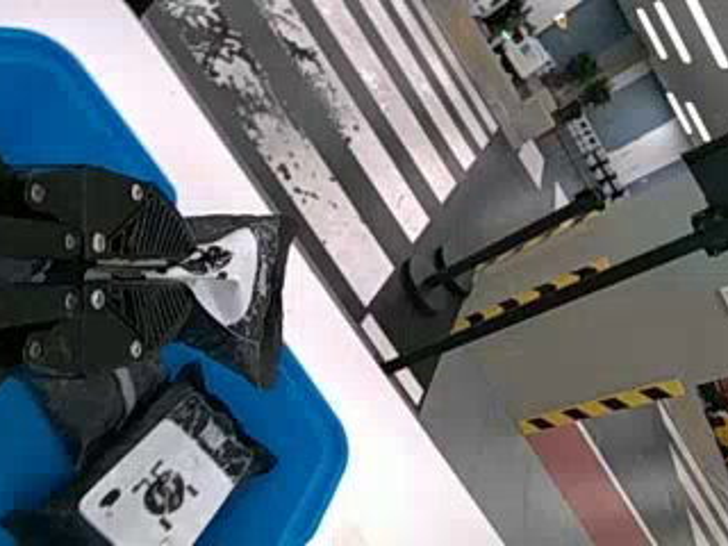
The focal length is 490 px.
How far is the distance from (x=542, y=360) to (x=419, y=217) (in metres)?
1.027

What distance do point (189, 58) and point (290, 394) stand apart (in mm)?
1750

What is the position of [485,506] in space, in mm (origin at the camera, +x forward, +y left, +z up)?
(2080, -510, -983)

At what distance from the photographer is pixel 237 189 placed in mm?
480

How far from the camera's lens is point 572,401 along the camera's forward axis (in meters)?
2.451

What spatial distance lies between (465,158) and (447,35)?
277.0 cm

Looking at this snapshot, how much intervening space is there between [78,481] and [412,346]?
6.515ft

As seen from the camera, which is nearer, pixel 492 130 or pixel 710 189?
pixel 710 189

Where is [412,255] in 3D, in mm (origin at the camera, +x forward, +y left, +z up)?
(2511, -245, 87)

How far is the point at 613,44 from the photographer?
11441 millimetres

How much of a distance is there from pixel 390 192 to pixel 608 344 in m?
1.305

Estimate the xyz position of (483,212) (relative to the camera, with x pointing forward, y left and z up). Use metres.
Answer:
(3.971, -0.952, 0.485)

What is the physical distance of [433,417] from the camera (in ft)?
6.696

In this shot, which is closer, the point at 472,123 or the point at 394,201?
the point at 394,201

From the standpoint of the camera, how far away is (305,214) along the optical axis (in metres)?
1.937

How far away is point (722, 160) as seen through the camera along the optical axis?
51.54 inches

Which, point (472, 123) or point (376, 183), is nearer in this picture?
point (376, 183)

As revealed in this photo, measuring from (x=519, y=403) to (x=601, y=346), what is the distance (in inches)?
20.44

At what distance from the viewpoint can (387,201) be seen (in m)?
2.606

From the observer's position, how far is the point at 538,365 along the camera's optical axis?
2.442m

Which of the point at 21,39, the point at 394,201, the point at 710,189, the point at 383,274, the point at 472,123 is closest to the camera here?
the point at 21,39

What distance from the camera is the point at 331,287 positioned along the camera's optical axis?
1.853 m

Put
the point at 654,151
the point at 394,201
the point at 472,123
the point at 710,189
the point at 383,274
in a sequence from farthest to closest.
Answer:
the point at 654,151
the point at 472,123
the point at 394,201
the point at 383,274
the point at 710,189
